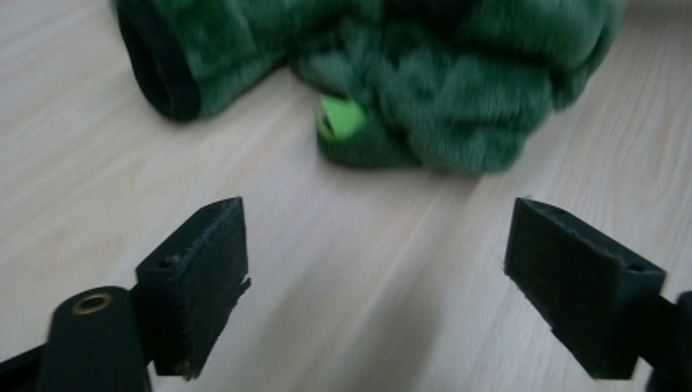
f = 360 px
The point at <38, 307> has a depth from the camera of 12.2 cm.
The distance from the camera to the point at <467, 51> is 12.9 cm.
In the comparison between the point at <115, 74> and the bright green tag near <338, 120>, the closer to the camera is the bright green tag near <338, 120>.
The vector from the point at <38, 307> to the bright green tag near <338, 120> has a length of 12.6 cm.
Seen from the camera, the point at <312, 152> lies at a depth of 15.7 cm.
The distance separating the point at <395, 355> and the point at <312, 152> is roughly 8.8 cm.
